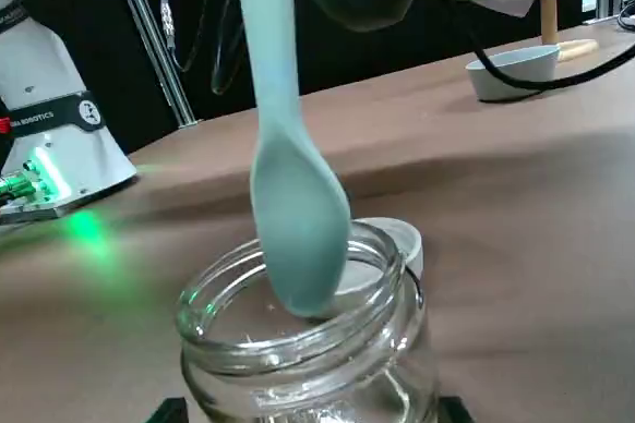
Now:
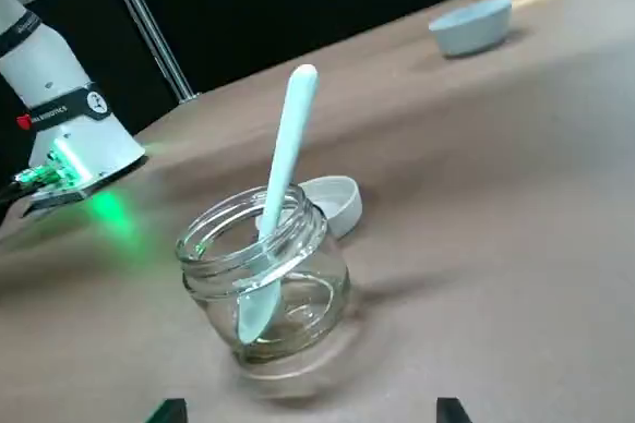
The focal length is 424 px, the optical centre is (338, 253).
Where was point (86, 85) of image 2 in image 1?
[80, 92]
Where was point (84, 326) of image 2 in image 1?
[21, 393]
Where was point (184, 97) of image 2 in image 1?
[185, 122]
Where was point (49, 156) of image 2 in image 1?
[26, 166]
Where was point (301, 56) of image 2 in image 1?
[312, 92]
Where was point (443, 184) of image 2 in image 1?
[526, 242]
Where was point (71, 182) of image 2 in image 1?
[47, 197]
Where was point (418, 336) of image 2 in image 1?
out of view
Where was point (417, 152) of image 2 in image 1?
[475, 198]
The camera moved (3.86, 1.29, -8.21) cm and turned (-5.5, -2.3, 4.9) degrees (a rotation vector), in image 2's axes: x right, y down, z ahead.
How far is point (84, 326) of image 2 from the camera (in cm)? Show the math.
In image 1: (21, 393)
Lens distortion: small
Without the rotation = (21, 393) rotated by (5.5, 2.3, -4.9) degrees = (66, 370)
Shift in y = 370 - 326 = 44 px
Pixels from centre = 370 - 253 = 117 px
Depth = (focal length * move down - pixels from centre * move ahead) / shift = (424 * 1.29 - 117 * (-8.21)) / 44 = (546.96 - (-960.57)) / 44 = 1507.53 / 44 = 34.3 cm
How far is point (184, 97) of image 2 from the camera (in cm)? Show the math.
In image 1: (185, 122)
Lens distortion: small
Without the rotation = (185, 122) rotated by (5.5, 2.3, -4.9) degrees = (187, 92)
Shift in y = 92 - 97 = -5 px, too small to triangulate
Depth ≈ 138.7 cm
